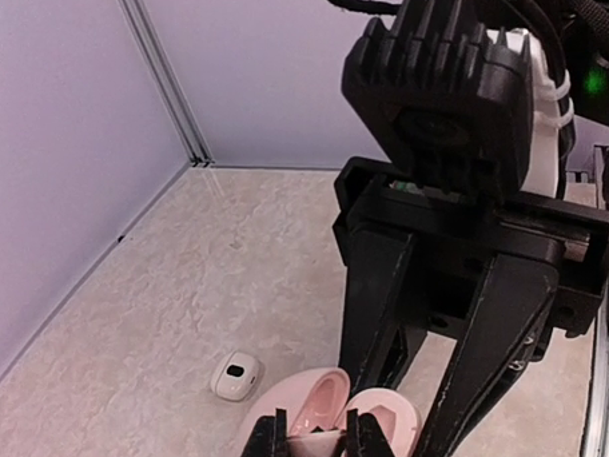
If I'm looking through this camera, how far away is the spot at x=273, y=357 (mm)?
494 mm

Is the spot at x=127, y=348 in excess of 300 mm from the lens? True or false?
true

what is distance of the spot at x=323, y=209 to the camera
I need it in mm.
667 mm

Find the distance between the spot at x=273, y=357 and the spot at x=323, y=209. I need it in mm.
247 mm

Measure how much further back the spot at x=589, y=135 is relative to the spot at x=452, y=273. I need it in mm.
420 mm

What distance is the spot at x=86, y=31 from the camera at (mm)?
689 mm

How far into the scene is the spot at x=592, y=10, counting from the camera (mm)?
167 mm

Measure the straight-line distance from the spot at x=127, y=348 to the spot at x=589, y=135. I need it in mm.
685 mm

